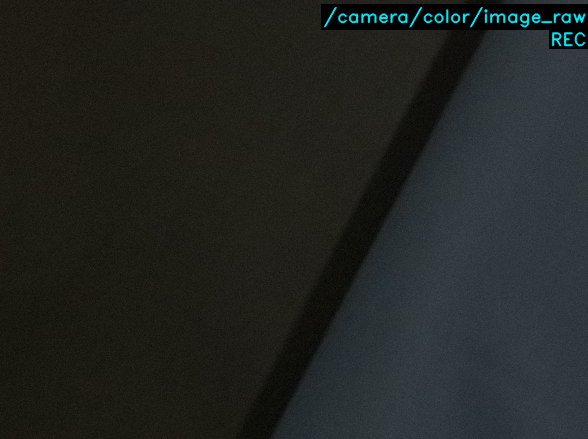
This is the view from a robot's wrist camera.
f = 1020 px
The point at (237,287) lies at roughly 0.182 m from the camera.
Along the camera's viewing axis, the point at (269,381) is 0.183 m out.
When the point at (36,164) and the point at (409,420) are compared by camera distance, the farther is the point at (409,420).
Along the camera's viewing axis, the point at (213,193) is 0.182 m out.
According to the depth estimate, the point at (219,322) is 0.180 m from the camera.
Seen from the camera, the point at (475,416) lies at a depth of 0.203 m.
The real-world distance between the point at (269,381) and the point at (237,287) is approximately 0.018 m.
